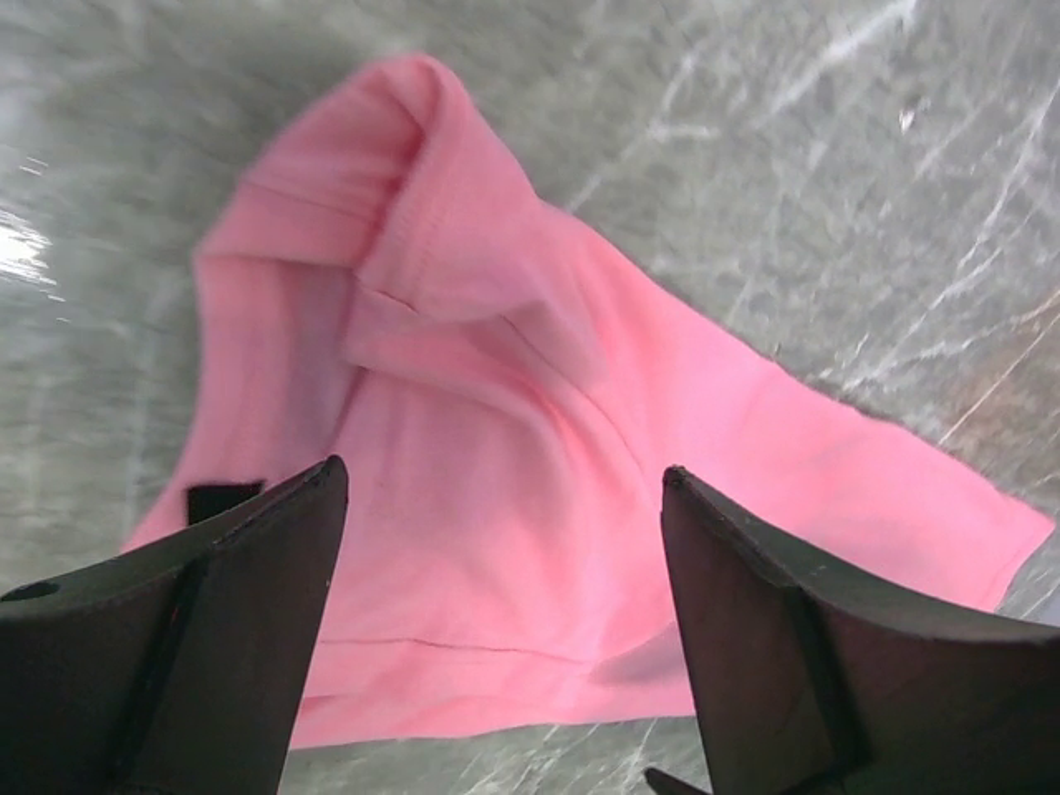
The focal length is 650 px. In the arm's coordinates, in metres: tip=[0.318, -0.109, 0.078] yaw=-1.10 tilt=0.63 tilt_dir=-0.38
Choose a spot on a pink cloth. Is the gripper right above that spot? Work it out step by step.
Pink cloth: at (414, 322)
Spot straight below the gripper: (419, 383)
Offset right in the image ≈ -0.003 m
Offset up in the image ≈ 0.023 m
Image right, in the arm's axes = (cos(yaw), sin(yaw)) = (cos(-1.10), sin(-1.10)) = (0.454, -0.891)
Image up, in the arm's axes = (-sin(yaw), cos(yaw)) = (0.891, 0.454)
Move = offset right × image right + offset up × image up = -0.003 × (0.454, -0.891) + 0.023 × (0.891, 0.454) = (0.019, 0.013) m
New position = tip + move = (0.318, -0.109) + (0.019, 0.013) = (0.337, -0.096) m
Distance to move = √(0.019² + 0.013²) = 0.023 m
Lined up (within 0.02 m)? 0.023 ≥ 0.02, so no
